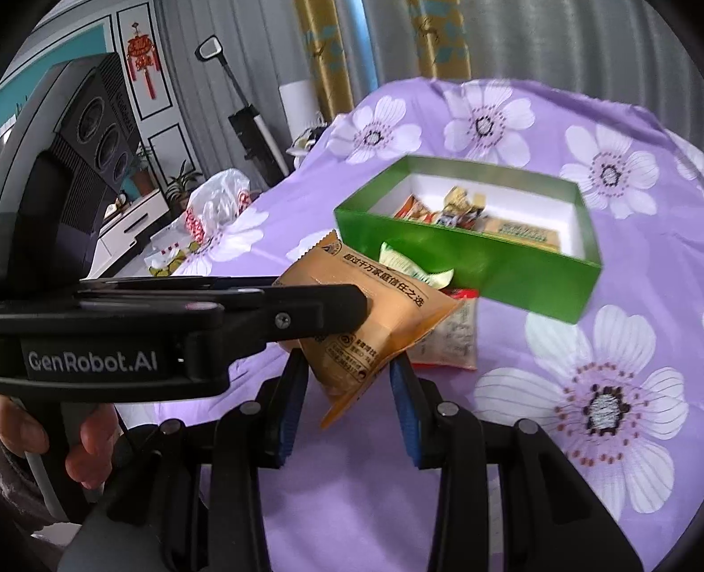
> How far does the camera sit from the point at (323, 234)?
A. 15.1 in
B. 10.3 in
A
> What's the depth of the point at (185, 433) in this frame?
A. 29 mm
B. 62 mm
B
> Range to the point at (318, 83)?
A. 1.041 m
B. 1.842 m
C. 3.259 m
A
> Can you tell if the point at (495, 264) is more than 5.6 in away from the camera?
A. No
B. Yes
B
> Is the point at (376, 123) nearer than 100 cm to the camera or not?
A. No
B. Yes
B
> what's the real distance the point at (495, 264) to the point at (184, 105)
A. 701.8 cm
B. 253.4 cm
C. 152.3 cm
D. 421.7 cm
B
